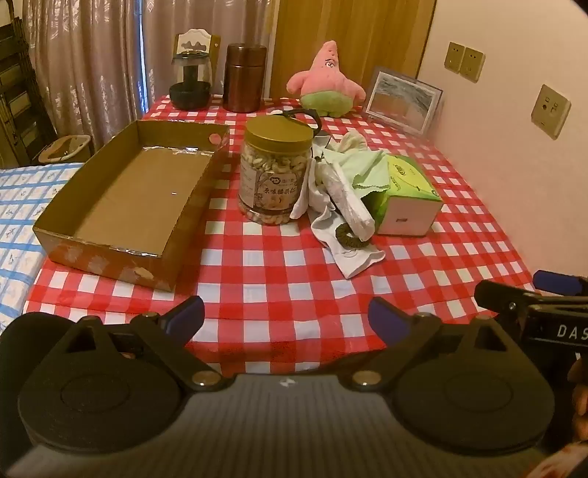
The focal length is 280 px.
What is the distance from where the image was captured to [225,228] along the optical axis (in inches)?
15.27

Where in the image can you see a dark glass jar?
(191, 81)

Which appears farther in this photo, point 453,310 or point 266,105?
point 266,105

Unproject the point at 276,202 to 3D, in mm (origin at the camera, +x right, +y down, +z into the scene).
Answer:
(-15, -42, 377)

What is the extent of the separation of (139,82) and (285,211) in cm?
167.1

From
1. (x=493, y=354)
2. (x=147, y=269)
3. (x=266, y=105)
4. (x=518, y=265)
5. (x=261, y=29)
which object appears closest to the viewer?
(x=493, y=354)

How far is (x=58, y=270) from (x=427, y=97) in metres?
0.936

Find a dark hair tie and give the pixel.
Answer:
(349, 234)

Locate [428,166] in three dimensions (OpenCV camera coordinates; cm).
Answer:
(35.9, -16.8, 61.6)

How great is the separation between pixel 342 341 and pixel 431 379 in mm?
246

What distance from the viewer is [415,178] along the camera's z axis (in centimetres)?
38.8

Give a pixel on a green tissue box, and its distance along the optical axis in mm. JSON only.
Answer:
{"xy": [408, 195], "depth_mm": 356}

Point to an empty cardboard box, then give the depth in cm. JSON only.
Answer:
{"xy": [136, 199], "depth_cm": 40.1}

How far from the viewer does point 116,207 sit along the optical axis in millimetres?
379

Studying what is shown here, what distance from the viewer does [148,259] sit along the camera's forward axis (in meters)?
0.256

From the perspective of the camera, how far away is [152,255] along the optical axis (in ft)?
0.833

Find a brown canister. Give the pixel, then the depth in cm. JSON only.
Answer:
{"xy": [244, 77], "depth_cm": 64.2}

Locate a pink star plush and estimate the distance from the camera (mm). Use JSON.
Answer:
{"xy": [325, 81], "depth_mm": 663}

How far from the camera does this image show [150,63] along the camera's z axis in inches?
52.18

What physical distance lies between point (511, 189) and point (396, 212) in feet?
1.143

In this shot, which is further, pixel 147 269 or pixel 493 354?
pixel 147 269

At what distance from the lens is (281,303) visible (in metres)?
0.309

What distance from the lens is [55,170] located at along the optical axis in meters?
0.862
